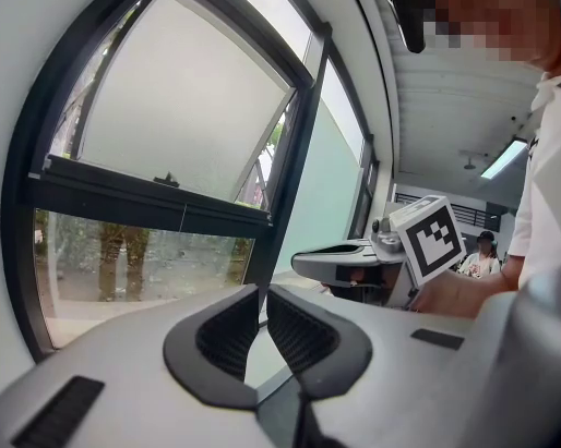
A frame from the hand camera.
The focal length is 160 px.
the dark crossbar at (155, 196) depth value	14 in
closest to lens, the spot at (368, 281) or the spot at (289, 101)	The spot at (368, 281)
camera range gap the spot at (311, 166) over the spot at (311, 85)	16 in
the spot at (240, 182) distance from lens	35 in
